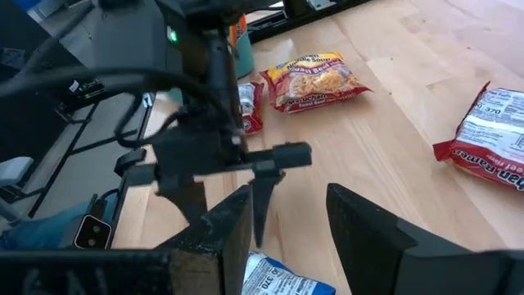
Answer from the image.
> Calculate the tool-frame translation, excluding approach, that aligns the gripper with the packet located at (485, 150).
It's 7.6 in to the right and 1.2 in down.
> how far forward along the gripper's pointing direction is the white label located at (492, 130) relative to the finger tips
5.7 in from the fingertips.
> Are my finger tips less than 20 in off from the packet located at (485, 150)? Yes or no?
yes
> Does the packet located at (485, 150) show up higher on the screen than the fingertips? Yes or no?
Yes.
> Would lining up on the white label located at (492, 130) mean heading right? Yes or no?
yes
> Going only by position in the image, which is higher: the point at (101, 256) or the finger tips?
In the image, the finger tips appear higher than the point at (101, 256).
